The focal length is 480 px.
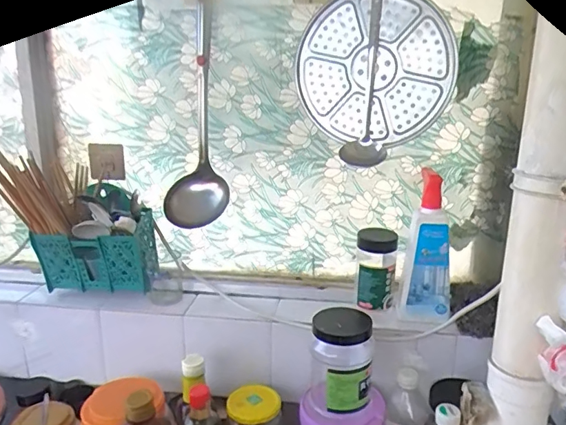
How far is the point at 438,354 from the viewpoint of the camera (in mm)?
764

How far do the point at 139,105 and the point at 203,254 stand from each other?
28.3 centimetres

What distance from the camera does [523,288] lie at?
561mm

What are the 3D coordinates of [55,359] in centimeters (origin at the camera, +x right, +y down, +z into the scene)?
(-42.0, 27.2, 91.3)

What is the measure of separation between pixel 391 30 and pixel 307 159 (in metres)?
0.24

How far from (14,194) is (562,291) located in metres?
0.81

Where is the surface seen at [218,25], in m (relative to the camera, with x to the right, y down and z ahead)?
(-0.107, -0.309, 0.800)

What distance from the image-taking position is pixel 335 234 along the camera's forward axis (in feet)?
2.77

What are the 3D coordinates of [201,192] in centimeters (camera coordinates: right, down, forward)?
(-13.3, -3.4, 80.0)

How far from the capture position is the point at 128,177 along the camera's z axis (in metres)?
0.87

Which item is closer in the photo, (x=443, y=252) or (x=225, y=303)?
(x=443, y=252)

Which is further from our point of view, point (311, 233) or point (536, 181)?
point (311, 233)

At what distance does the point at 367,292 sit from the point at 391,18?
42.6 centimetres

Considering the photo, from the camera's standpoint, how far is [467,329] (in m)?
0.73

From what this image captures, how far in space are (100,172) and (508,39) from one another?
0.70 metres

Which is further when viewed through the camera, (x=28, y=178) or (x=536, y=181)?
(x=28, y=178)

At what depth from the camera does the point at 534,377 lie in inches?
22.79

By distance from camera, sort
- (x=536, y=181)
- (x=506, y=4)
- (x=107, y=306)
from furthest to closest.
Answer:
(x=107, y=306) > (x=506, y=4) > (x=536, y=181)

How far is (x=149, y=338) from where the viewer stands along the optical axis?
0.90m

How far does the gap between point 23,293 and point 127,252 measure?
0.26m

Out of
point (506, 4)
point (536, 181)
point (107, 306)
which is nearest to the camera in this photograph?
point (536, 181)

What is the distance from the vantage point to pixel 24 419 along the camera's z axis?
30.10 inches

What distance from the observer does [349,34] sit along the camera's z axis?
0.75 metres
